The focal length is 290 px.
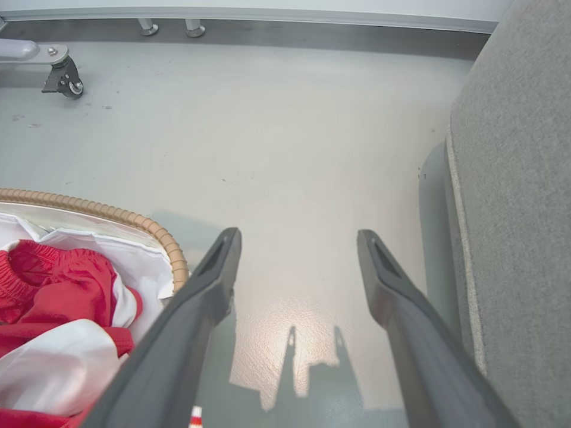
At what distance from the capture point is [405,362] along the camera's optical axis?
69 mm

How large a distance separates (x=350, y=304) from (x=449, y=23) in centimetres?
46.8

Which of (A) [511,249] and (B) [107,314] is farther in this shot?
(B) [107,314]

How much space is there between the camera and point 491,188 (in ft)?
0.696

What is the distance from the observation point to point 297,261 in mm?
366

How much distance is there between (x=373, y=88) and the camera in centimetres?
49.3

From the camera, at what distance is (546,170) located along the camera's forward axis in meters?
0.159

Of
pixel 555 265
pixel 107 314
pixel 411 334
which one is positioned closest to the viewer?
pixel 411 334

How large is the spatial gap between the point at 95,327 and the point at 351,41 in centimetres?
59.9

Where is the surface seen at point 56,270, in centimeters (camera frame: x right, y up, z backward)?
(-21.9, -5.4, -27.5)

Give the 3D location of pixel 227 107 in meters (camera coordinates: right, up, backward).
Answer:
(-0.098, 0.180, -0.494)

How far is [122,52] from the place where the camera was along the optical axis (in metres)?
0.581

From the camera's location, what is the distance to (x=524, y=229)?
0.172 metres

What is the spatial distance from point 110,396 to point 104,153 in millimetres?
503

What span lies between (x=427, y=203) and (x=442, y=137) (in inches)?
4.78

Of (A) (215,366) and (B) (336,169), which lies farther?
(B) (336,169)

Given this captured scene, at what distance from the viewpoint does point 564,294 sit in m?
0.140

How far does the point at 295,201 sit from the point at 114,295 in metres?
0.238

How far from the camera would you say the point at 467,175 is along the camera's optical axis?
24.9cm

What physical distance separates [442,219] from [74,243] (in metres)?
0.426

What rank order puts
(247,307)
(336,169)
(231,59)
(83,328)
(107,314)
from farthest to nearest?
1. (231,59)
2. (336,169)
3. (247,307)
4. (107,314)
5. (83,328)

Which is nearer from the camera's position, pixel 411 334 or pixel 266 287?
pixel 411 334

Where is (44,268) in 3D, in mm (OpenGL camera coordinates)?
(-239, -55, -284)
